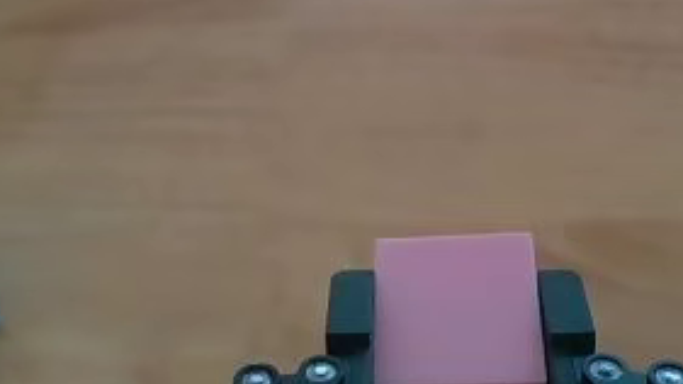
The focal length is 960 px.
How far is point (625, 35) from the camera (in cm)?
27.2
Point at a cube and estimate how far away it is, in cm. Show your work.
Location: (460, 329)
Opposite edges: (376, 348), (541, 340)
Size in the image = sqrt((541 - 376)^2 + (348 - 340)^2) = 165 px
Physical size: about 2.8 cm
Distance = focal length * physical size / size in the image = 960 * 2.8 / 165 = 16.3 cm
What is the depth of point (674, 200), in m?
0.232
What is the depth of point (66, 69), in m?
0.298
